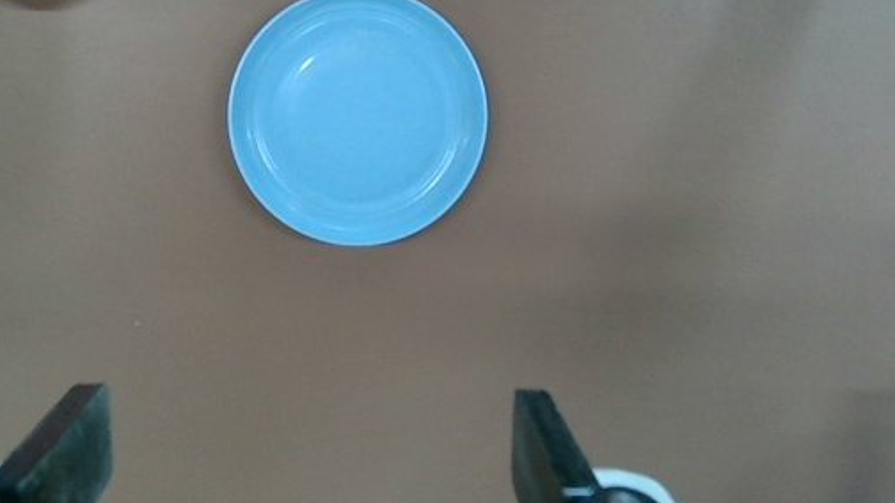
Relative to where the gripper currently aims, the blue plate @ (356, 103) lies 0.9 centimeters to the right and 5.6 centimeters up.
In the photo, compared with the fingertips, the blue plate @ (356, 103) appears higher.
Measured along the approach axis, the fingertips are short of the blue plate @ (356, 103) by 39.2 centimeters.
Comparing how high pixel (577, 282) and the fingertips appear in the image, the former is higher.
